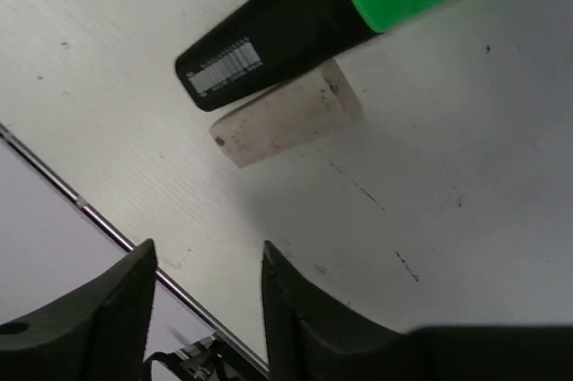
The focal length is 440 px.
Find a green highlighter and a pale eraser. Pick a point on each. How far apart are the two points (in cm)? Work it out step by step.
Green highlighter: at (337, 4), depth ≈ 11.2 cm
Pale eraser: at (287, 116), depth ≈ 14.6 cm
Gap across the image ≈ 2.4 cm
Depth gap = 14.6 - 11.2 = 3.4 cm
Distance = sqrt(gap across the image^2 + depth gap^2) = sqrt(2.4^2 + 3.4^2) = 4.2 cm
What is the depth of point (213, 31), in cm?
14.4
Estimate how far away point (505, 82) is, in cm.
11.6
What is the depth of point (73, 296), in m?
0.096
